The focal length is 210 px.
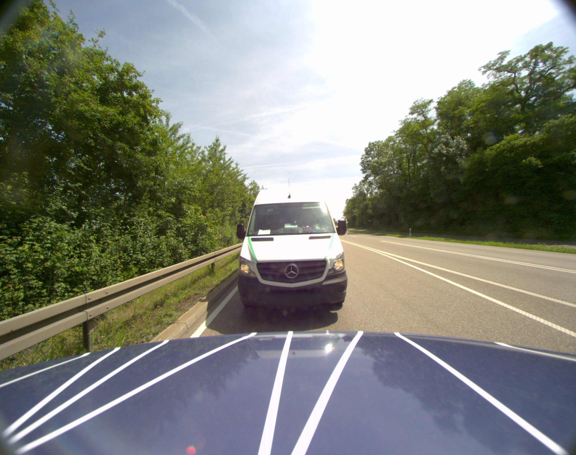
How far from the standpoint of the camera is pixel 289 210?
452 centimetres

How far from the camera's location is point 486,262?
8147 millimetres

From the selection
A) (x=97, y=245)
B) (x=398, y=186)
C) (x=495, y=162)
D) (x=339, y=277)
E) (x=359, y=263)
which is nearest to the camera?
(x=339, y=277)

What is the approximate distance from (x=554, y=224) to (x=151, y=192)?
26.3 meters

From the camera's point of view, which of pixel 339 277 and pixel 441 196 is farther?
pixel 441 196

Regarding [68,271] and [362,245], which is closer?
[68,271]

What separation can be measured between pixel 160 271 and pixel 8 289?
4.13 meters

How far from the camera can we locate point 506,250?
1096 centimetres

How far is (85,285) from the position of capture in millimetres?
5021

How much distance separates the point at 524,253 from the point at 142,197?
55.3 ft

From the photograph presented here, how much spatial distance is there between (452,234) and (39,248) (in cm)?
3238

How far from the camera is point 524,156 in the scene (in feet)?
56.5

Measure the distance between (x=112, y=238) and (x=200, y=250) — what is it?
3.96 meters

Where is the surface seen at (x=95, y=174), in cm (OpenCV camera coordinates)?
(-564, -154, 620)

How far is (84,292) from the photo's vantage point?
4556 millimetres

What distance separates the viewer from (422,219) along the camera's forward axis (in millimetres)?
32278

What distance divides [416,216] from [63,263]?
40.2 m

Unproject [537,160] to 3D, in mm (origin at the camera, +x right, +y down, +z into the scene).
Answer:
(20454, -5478, 16598)

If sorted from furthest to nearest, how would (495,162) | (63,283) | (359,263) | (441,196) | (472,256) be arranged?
(441,196) > (495,162) > (472,256) > (359,263) > (63,283)

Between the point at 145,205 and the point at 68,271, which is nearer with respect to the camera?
the point at 68,271

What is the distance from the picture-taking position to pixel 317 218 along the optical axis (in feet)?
17.9

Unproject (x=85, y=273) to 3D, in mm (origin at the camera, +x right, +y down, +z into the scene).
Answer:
(-4586, 1045, 4785)

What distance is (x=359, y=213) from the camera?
71.8 m
